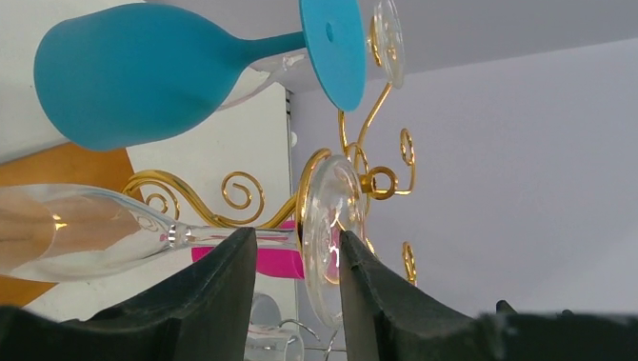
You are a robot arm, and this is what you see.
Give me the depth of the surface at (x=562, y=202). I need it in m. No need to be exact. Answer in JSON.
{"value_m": 0.84}
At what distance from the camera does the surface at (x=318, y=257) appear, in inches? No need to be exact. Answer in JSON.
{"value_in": 6}
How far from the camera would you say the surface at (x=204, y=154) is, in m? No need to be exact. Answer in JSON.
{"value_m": 0.65}
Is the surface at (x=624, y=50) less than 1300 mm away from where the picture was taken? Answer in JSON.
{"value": true}
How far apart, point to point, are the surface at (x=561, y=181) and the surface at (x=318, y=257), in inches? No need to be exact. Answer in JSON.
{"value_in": 33}
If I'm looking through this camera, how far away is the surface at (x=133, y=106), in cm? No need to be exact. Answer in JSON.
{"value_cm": 22}
